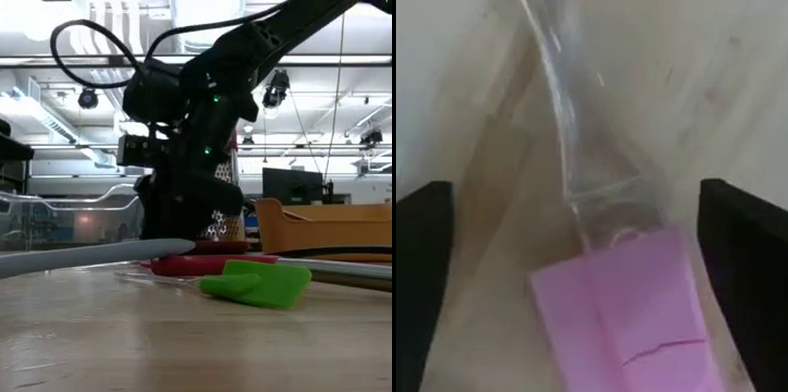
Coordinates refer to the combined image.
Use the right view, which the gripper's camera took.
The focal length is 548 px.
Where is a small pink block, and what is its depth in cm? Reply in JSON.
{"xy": [632, 323], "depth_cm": 11.5}
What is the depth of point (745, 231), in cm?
8.7
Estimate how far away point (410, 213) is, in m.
0.09
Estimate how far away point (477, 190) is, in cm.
11.4
